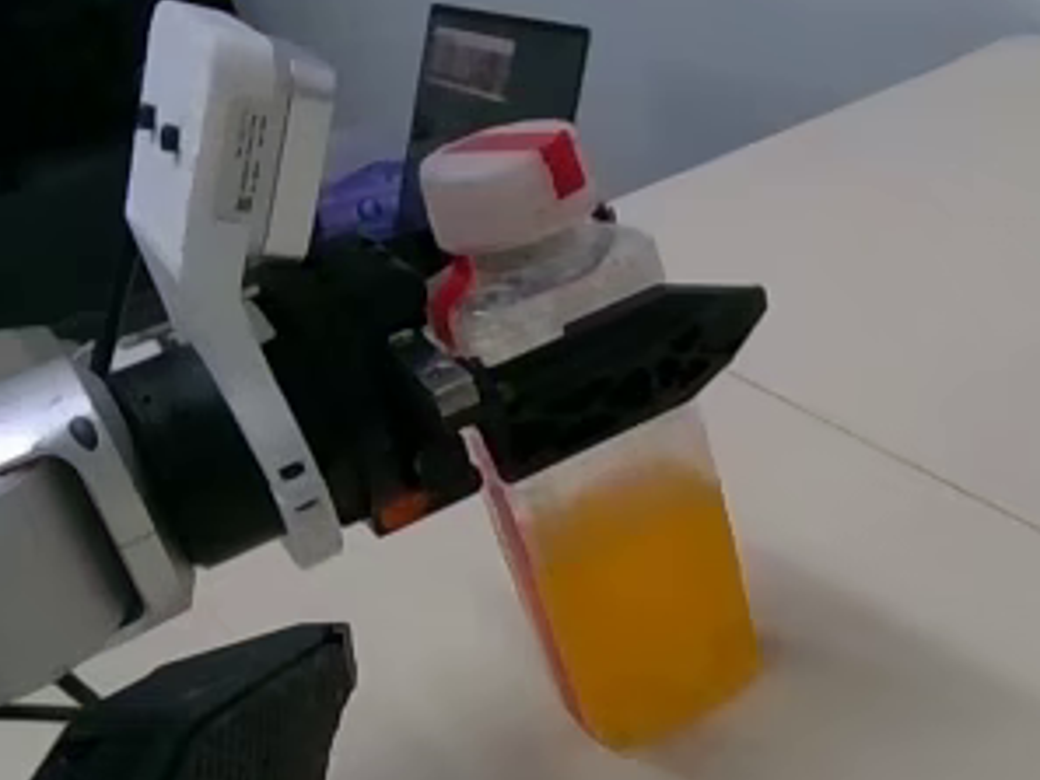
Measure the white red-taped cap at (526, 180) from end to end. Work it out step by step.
Actual size ≈ 3.5 cm
Opposite edges: (427, 214), (583, 162)
Size in the image = √((583 − 427)² + (214 − 162)²) = 164 px
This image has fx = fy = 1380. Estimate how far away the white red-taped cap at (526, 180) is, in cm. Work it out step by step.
Depth = focal length × actual size ÷ size in the image = 1380 × 3.5 ÷ 164 = 29.5 cm
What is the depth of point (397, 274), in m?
0.30
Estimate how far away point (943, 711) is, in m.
0.36
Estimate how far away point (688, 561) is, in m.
0.36
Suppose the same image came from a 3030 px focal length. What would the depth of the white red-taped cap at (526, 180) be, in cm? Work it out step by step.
Depth = focal length × actual size ÷ size in the image = 3030 × 3.5 ÷ 164 = 64.7 cm
